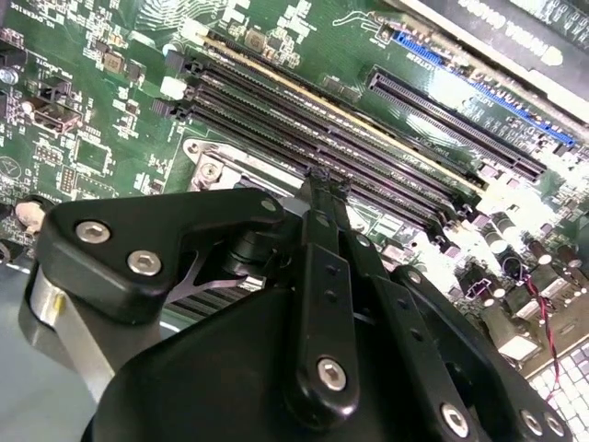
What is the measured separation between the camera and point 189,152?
17.7 centimetres

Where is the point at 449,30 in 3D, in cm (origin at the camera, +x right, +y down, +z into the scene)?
(3.6, -4.4, 8.4)

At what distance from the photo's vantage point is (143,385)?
5.4cm

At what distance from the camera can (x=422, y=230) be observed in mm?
187

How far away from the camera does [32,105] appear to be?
0.524 ft

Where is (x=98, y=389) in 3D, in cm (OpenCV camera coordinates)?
(-3.5, 3.1, 6.6)

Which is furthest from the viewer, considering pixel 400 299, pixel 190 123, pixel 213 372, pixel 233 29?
pixel 190 123

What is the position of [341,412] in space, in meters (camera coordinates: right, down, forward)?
(0.008, 0.031, 0.057)

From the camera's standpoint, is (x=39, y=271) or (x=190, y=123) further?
(x=190, y=123)

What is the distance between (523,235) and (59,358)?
20.6cm

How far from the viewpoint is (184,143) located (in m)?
0.174

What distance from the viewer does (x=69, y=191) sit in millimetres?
196

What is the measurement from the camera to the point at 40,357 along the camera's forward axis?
187 millimetres

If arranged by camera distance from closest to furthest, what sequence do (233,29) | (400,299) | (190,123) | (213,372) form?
1. (213,372)
2. (400,299)
3. (233,29)
4. (190,123)

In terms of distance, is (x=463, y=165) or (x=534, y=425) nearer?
(x=534, y=425)

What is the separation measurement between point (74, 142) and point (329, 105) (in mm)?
128

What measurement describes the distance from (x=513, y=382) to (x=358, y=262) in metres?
0.048

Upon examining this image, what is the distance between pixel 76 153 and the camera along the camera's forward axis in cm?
18.4

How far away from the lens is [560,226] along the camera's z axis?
186 millimetres

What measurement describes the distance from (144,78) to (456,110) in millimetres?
138

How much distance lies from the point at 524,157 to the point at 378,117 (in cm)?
6.6

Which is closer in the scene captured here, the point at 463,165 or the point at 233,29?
the point at 233,29

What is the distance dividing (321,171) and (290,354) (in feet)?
0.352
